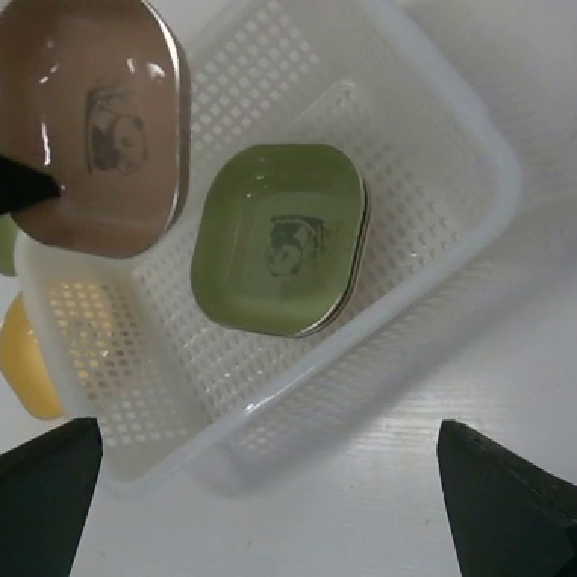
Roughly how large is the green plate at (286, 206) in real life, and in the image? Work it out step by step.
Physical size: about 14.1 cm
Edge pixels: (262, 332), (299, 146)
Size in the image = sqrt((299 - 262)^2 + (332 - 146)^2) = 190 px
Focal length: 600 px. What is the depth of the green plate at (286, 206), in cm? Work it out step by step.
Distance from the camera = focal length * physical size / size in the image = 600 * 14.1 / 190 = 44.5 cm
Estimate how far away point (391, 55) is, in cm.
38.1
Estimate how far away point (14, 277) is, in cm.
66.6
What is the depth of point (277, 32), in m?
0.44
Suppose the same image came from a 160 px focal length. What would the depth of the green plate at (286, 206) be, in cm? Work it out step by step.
Distance from the camera = focal length * physical size / size in the image = 160 * 14.1 / 190 = 11.9 cm
